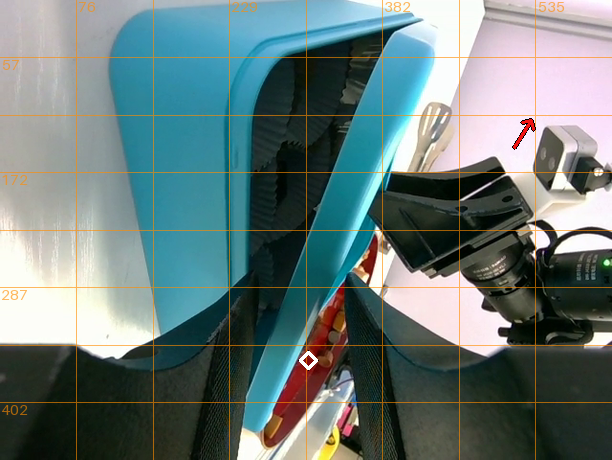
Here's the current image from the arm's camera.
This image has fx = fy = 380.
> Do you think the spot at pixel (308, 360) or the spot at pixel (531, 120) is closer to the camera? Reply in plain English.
Pretty sure it's the spot at pixel (308, 360).
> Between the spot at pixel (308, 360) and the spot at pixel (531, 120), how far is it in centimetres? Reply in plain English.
Straight line: 73.1 centimeters.
